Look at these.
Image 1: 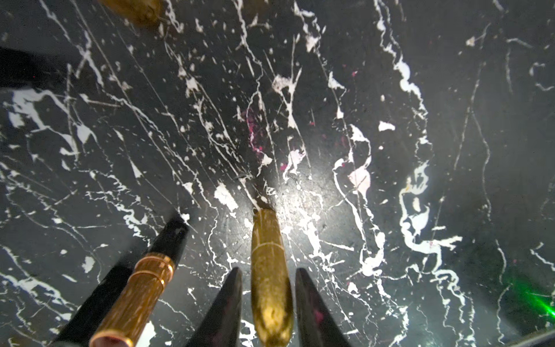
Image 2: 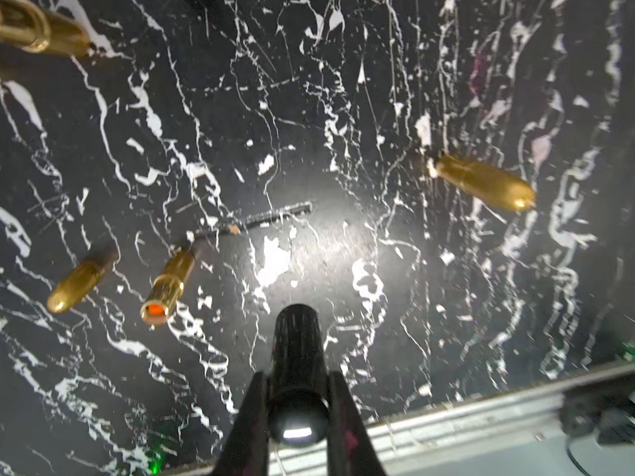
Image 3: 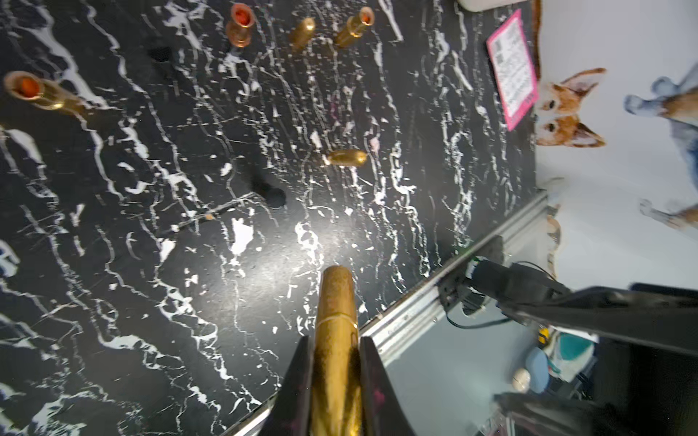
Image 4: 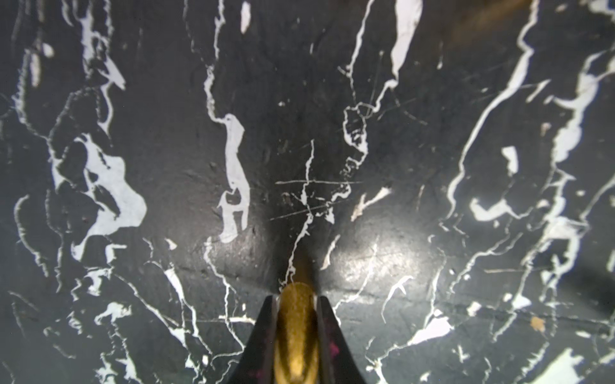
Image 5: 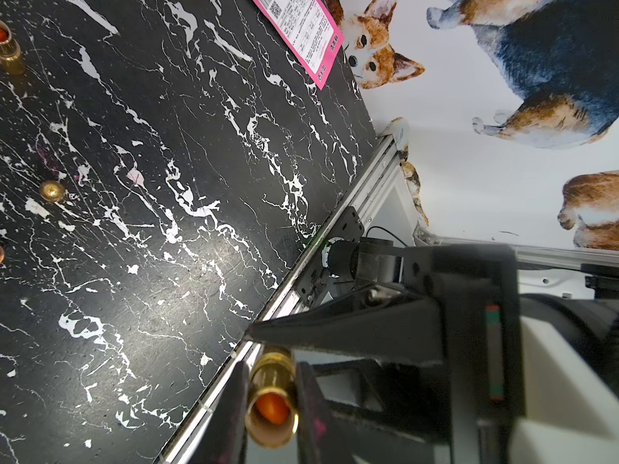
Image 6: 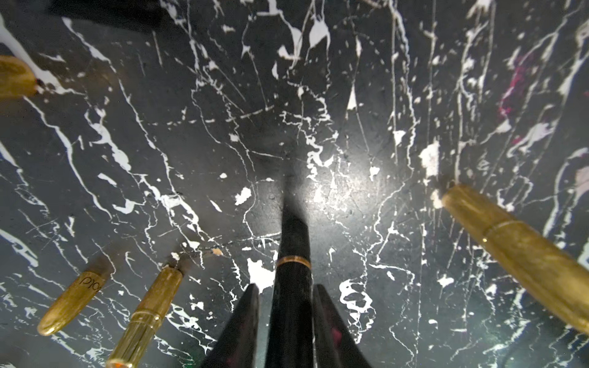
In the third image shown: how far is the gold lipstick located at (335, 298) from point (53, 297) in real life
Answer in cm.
Straight-line distance, point (53, 297) to the gold lipstick located at (335, 298): 28.0 cm.

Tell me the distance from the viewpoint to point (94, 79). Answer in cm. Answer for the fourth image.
Looking through the camera, point (94, 79) is about 8.0 cm away.

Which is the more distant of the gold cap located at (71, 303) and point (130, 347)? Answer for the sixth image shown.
Given the gold cap located at (71, 303) and point (130, 347), the farther one from the lens is the gold cap located at (71, 303).

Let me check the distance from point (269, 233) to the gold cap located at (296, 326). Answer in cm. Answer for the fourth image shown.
Measured in 3D, the distance from point (269, 233) to the gold cap located at (296, 326) is 3.5 cm.

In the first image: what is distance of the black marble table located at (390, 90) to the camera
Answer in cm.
The black marble table located at (390, 90) appears at a camera distance of 11.3 cm.

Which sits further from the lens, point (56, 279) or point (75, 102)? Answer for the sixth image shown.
Given point (75, 102) and point (56, 279), the farther one from the lens is point (56, 279).

